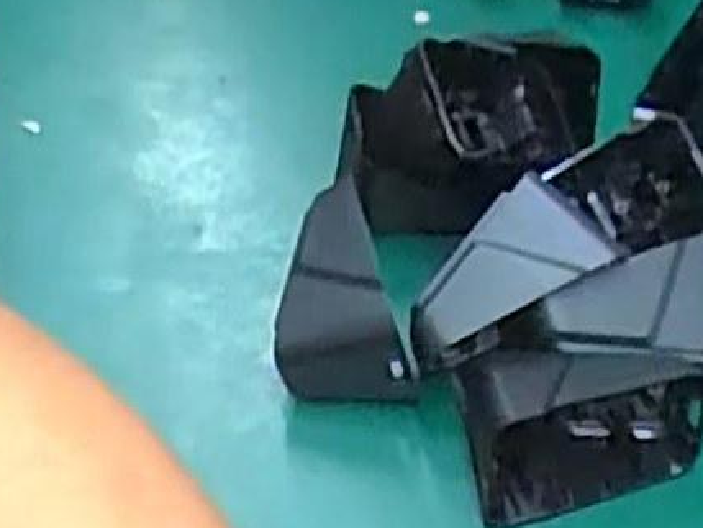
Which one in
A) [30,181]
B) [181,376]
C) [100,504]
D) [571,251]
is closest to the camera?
[100,504]

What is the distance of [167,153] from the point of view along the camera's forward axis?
18.17 inches

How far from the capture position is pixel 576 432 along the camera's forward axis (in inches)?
15.24

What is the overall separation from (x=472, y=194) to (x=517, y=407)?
8.8cm

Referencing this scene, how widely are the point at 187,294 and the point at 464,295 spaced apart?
10.3 centimetres

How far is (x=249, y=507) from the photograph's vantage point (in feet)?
1.236

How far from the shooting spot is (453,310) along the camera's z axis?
370 mm

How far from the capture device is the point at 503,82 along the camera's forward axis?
0.428m

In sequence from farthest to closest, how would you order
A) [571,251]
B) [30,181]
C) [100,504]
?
[30,181], [571,251], [100,504]

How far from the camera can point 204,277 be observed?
1.399 ft

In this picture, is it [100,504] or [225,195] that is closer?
[100,504]

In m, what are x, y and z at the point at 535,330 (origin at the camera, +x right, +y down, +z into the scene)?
(0.054, 0.020, 0.373)

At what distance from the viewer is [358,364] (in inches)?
15.18

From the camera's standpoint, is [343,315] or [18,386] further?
[343,315]

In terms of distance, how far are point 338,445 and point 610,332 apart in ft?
0.296

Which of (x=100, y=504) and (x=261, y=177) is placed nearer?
(x=100, y=504)

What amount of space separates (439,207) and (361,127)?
0.037 meters

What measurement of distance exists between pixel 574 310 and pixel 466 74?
0.091m

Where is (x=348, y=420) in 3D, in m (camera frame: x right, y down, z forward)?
(-0.001, 0.049, 0.394)

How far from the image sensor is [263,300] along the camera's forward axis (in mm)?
418

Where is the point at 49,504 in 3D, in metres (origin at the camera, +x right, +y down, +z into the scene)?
(-0.068, 0.054, 0.285)

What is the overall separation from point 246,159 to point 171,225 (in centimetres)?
4.0

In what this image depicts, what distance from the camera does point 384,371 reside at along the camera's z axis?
38.8 cm
